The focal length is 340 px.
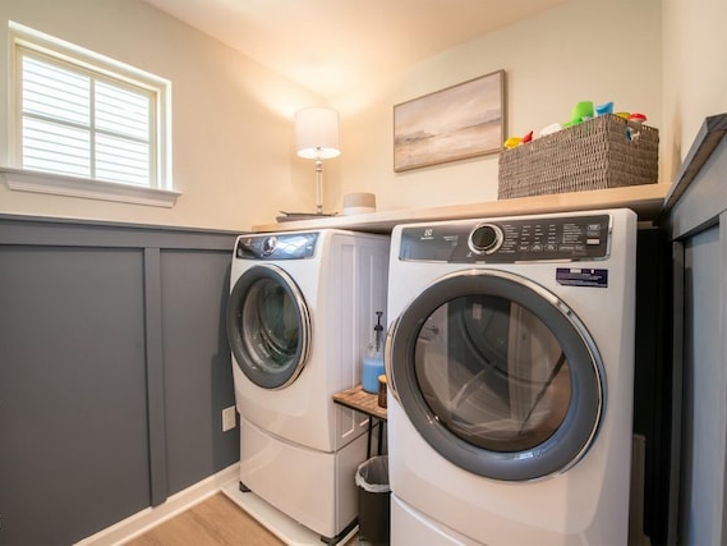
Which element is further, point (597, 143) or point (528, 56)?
point (528, 56)

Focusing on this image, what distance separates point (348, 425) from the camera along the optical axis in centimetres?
134

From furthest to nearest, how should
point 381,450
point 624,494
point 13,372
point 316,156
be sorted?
point 316,156 → point 381,450 → point 13,372 → point 624,494

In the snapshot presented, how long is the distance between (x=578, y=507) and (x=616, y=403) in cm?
25

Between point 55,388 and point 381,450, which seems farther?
point 381,450

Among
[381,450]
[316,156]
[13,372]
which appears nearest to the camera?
[13,372]

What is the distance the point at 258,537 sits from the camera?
4.59ft

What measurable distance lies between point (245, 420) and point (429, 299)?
1169 millimetres

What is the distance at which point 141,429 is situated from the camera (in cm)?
146

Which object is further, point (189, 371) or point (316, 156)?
point (316, 156)

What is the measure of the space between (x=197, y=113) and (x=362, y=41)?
2.94ft

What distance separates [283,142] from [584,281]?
1.82 m

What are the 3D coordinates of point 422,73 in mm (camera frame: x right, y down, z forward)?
(331, -1118, 1899)

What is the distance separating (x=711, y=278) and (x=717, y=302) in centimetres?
6

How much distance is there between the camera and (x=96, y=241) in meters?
1.32

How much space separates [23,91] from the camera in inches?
48.0

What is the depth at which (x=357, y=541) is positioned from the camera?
137cm

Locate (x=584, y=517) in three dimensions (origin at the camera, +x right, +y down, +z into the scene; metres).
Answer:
(0.48, 0.53, 0.74)

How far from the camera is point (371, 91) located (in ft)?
6.89

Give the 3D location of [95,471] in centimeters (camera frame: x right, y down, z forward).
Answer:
(-106, 78, 134)

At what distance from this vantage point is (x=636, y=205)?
84 cm

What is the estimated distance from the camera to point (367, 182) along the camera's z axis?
84.4 inches

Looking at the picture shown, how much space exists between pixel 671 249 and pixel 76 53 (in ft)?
6.89
